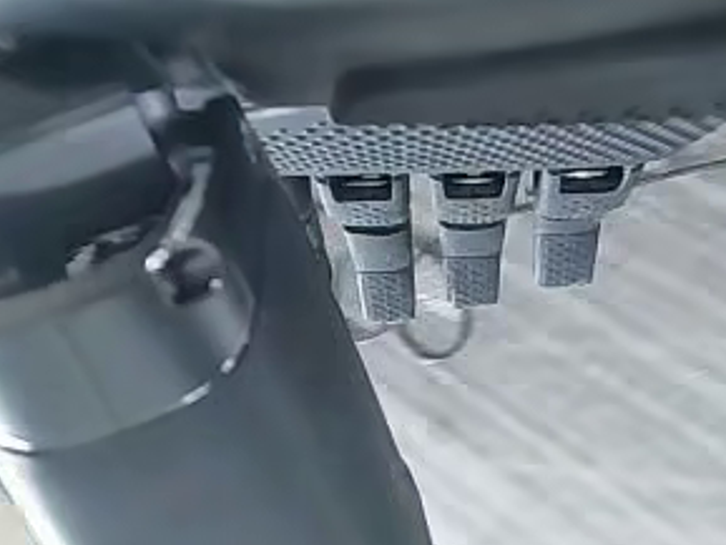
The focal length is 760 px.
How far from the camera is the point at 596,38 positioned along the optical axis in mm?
57

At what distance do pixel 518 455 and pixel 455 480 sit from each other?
98mm

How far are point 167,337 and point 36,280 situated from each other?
0.038ft

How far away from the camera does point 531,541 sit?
0.798 metres

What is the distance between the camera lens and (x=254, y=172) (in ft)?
0.214

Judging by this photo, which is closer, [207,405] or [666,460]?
[207,405]

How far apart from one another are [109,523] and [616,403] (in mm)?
700

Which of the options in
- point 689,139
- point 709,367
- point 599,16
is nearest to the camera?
point 599,16

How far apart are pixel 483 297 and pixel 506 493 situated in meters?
0.656

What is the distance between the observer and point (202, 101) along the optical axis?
0.063 meters

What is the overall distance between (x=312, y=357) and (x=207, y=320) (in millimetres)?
12

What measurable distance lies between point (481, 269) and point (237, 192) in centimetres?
14.0

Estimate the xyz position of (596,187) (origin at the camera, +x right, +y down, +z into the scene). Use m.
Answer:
(0.044, -0.016, 0.145)

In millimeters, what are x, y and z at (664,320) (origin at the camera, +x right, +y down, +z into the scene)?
(267, 43, 665)

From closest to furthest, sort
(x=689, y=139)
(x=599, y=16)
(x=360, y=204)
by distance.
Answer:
(x=599, y=16), (x=689, y=139), (x=360, y=204)

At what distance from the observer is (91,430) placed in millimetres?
62

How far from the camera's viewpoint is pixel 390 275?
18.4 centimetres

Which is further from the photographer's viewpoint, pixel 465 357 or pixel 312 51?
pixel 465 357

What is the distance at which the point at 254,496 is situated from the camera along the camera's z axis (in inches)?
2.62

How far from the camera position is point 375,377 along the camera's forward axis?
89.6 cm

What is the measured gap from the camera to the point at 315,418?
0.069m

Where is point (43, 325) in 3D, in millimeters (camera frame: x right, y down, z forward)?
(-24, 4, 58)

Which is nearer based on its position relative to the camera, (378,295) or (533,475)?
(378,295)
